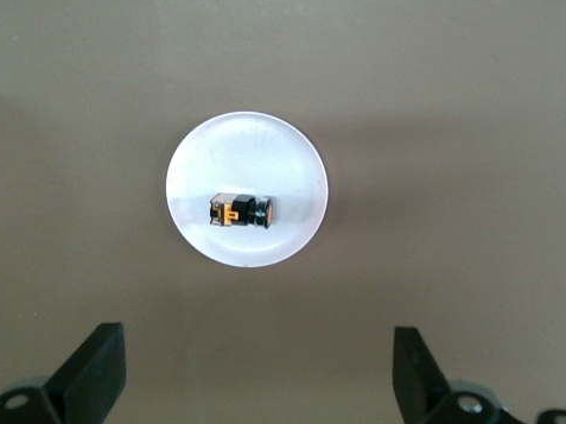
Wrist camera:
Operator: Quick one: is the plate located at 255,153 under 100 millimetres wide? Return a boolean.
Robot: false
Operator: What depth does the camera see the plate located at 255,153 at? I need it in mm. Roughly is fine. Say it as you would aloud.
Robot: five hundred thirty-two millimetres
